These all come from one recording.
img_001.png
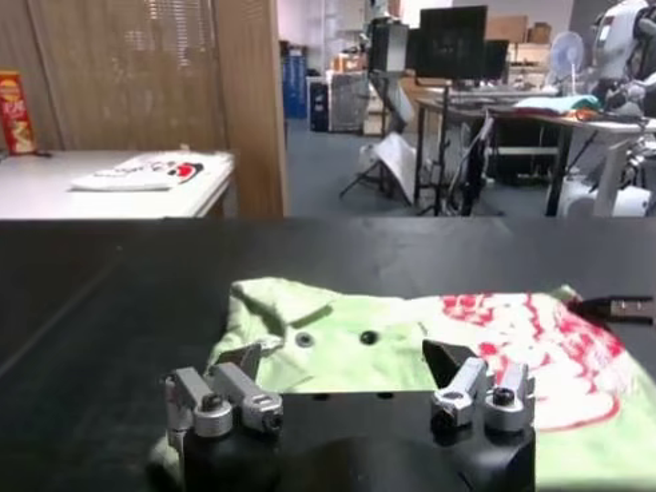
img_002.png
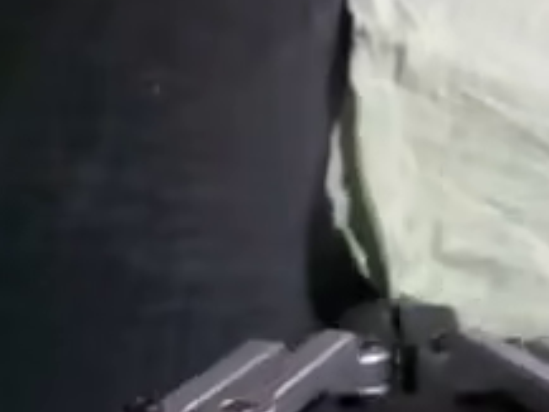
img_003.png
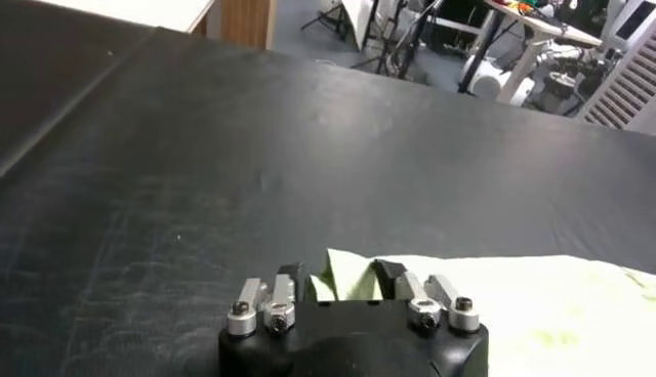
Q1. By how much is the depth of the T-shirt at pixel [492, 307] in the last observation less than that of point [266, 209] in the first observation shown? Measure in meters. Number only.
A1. 0.938

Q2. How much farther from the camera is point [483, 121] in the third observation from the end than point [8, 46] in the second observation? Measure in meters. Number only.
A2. 1.914

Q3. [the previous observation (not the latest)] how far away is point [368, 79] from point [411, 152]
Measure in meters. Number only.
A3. 0.039

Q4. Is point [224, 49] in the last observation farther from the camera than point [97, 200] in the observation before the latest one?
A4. yes

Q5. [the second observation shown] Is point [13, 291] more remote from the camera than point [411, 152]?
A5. no

